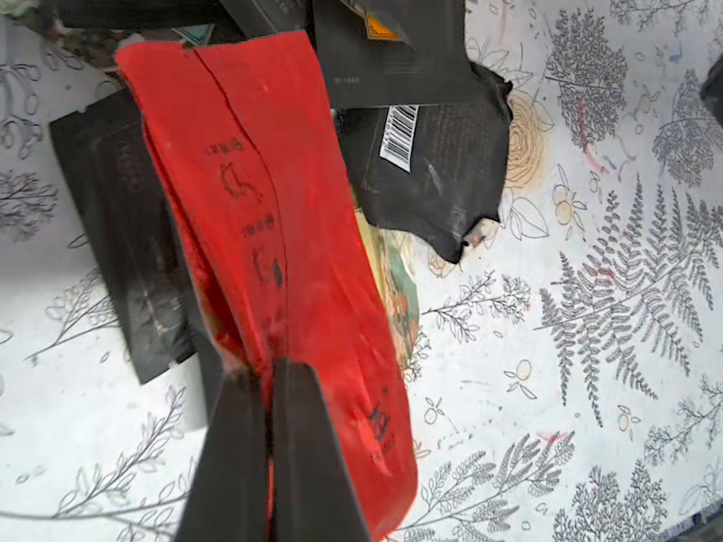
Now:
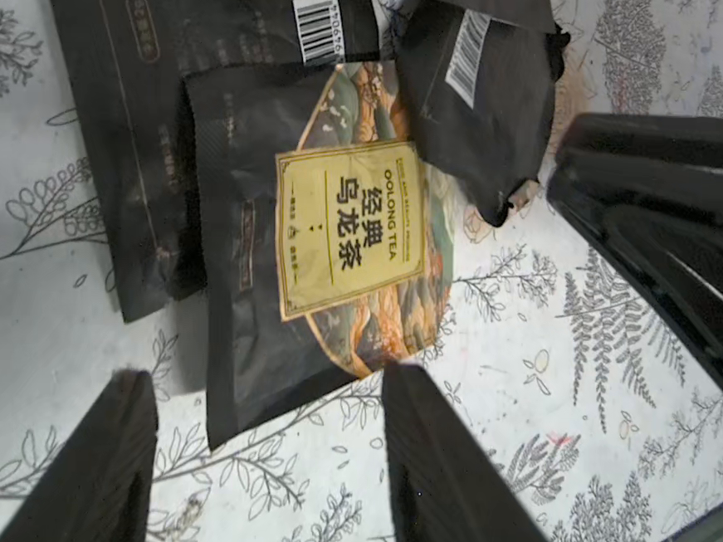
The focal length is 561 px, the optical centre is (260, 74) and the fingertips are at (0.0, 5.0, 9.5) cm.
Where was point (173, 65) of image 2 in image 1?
[154, 190]
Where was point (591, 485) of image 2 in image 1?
[592, 475]
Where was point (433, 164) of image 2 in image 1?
[381, 224]
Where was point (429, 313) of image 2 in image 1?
[399, 344]
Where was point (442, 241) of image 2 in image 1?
[403, 283]
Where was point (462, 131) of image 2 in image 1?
[404, 192]
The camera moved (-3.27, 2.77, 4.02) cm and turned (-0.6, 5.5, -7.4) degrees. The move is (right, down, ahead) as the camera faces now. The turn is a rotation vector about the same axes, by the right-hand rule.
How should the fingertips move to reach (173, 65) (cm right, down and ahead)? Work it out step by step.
In image 1: (154, 190)
Lens distortion: small, but non-square pixels can throw off triangulation
Depth ≈ 12.7 cm
Right of the camera = (x - centre x) · depth / focal length = (173 - 260) · 12.7 / 561 = -2.0 cm
Down from the camera = (y - centre y) · depth / focal length = (65 - 74) · 12.7 / 561 = -0.2 cm
From the fingertips = (right, down, depth) - fingertips = (-2.0, -0.2, 12.7) - (0.0, 5.0, 9.5) = (-2.0, -5.2, 3.2) cm
Is that point where the fingertips would close? no
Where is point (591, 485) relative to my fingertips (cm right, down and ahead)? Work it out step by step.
In image 1: (592, 475)
Lens distortion: small
Corrected for the turn = (592, 475) rotated by (0.6, -5.5, 7.4) degrees = (471, 482)
Parallax in x = 471 - 591 = -120 px
Pixels from centre = 471 - 260 = 211 px
Depth = (focal length · move right - pixels from centre · move ahead) / parallax = (561 · (-3.27) - 211 · 4.02) / (-120) = (-1834.47 - 848.22) / (-120) = -2682.69 / (-120) = 22.4 cm
Right of the camera ≈ 13.3 cm
Down from the camera ≈ 15.4 cm
From the fingertips = (right, down, depth) - fingertips = (13.3, 15.4, 22.4) - (0.0, 5.0, 9.5) = (13.3, 10.4, 12.9) cm
Is that point where the fingertips would close? no
